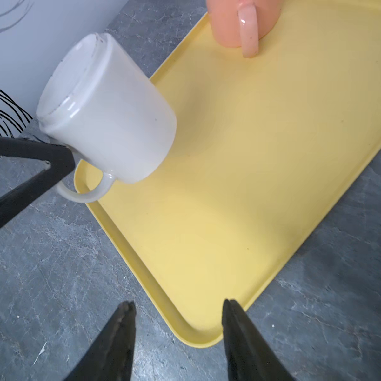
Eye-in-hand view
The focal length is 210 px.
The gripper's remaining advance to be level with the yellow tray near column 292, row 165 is 13.5 centimetres.
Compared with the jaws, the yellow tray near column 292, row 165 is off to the right.
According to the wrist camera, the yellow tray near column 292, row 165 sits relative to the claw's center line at 1.2 centimetres up.
